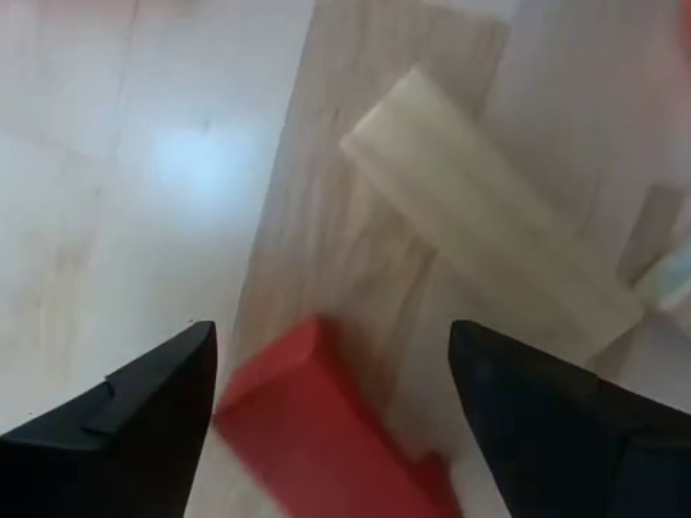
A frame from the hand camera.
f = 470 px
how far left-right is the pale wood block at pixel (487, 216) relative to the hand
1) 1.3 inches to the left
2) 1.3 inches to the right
2
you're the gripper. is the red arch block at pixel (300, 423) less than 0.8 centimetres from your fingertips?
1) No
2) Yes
1
